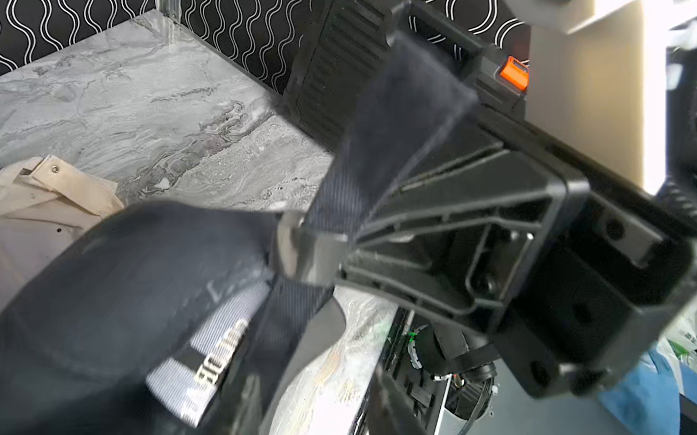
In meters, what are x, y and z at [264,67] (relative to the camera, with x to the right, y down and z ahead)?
(-0.182, -0.303, 0.738)

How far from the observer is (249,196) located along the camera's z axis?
56.2 cm

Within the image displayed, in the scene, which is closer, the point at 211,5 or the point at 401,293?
the point at 401,293

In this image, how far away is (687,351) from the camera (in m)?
0.709

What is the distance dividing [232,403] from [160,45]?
74.9 centimetres

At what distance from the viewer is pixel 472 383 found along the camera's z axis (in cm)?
50.8

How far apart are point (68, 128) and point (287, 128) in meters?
0.352

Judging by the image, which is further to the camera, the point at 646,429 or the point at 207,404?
the point at 646,429

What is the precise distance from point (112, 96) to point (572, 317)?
2.188 feet

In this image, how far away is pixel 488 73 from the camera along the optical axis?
0.473m

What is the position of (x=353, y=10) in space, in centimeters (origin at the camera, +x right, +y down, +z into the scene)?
(0.6, -27.4, 48.8)

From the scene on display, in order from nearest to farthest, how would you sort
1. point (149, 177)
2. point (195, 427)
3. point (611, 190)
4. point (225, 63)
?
point (195, 427)
point (611, 190)
point (149, 177)
point (225, 63)

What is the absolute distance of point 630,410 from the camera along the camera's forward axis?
580mm

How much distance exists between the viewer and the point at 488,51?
0.479 meters

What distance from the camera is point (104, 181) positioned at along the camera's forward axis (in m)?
0.435

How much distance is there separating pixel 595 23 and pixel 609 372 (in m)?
0.109

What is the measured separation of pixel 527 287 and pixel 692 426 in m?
0.690

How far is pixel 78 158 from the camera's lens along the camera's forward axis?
18.89 inches

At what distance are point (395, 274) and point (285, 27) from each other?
0.650m

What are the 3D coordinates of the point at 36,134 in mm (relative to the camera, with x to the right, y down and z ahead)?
(-453, -112, 471)

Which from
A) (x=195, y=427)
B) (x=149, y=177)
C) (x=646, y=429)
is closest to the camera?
(x=195, y=427)

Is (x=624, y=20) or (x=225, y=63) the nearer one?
(x=624, y=20)

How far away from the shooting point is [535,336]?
0.138 m
